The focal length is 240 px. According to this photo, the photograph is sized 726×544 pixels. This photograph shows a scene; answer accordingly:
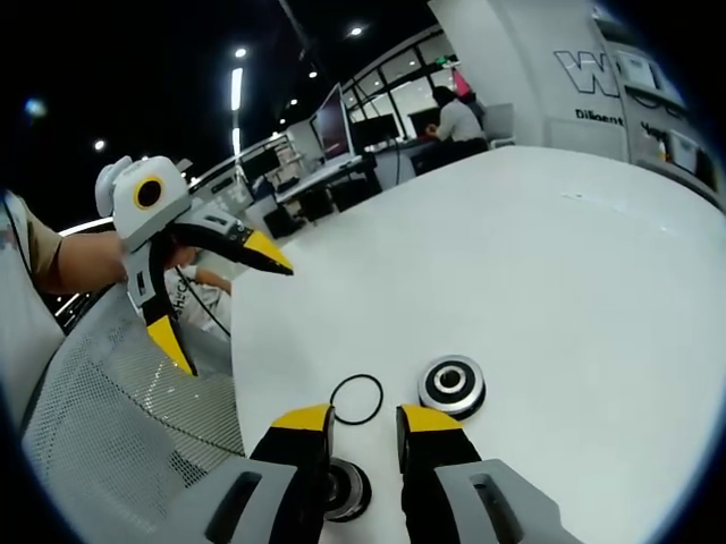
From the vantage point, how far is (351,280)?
0.309 metres

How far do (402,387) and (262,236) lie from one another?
0.536ft

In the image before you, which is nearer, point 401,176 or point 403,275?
point 403,275

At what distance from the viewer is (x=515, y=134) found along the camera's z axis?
1452mm

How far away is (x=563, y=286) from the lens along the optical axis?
171 millimetres

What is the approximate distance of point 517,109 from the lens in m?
1.295

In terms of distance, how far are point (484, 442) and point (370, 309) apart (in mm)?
169

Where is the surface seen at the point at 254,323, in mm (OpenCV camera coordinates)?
(-157, 52, 310)

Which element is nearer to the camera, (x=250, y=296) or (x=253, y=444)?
(x=253, y=444)

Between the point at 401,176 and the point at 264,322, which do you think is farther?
the point at 401,176

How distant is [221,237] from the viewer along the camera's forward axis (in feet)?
0.558

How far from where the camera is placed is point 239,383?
22.1 cm

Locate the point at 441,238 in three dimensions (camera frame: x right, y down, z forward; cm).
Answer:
(10.4, -6.7, 31.4)

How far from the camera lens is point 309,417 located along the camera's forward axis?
0.300 ft

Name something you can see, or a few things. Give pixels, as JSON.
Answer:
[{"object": "loose black rubber ring", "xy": [356, 400]}]

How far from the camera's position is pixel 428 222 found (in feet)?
1.220

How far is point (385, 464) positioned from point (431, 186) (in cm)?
57.2

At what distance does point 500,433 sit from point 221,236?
248 mm
